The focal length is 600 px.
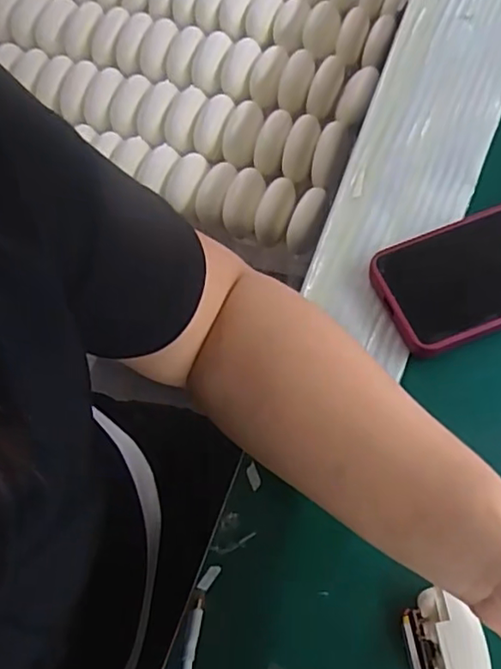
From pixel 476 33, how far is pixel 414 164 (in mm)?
138

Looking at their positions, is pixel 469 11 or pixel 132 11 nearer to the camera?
pixel 469 11

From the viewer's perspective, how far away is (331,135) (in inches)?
24.49

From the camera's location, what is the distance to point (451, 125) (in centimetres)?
46.7

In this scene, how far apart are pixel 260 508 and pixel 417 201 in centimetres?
24.3

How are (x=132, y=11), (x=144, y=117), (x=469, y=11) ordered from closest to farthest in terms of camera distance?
(x=469, y=11)
(x=144, y=117)
(x=132, y=11)

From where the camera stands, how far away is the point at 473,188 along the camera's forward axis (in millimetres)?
445

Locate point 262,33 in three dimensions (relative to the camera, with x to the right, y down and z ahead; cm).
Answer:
(1.4, -30.3, 68.2)

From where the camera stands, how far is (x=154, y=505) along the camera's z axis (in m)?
0.482

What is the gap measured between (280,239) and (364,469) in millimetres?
366

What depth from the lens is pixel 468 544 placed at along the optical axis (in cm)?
23.3

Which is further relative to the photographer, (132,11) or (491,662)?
(132,11)

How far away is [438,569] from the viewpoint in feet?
0.806

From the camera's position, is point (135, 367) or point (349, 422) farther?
point (135, 367)

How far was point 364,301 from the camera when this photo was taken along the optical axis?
40.8 centimetres

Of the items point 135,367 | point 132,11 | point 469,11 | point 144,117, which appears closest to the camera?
point 135,367

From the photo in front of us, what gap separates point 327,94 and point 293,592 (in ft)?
1.627

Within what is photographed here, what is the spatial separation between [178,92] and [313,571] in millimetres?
521

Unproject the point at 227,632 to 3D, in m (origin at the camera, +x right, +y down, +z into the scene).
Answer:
(-0.013, 0.169, 0.314)

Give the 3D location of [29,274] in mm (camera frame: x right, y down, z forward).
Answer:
(-84, -21, 237)

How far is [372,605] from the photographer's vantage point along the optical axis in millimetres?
316

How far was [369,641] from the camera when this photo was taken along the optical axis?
30.7cm

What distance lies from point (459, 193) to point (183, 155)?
0.980ft
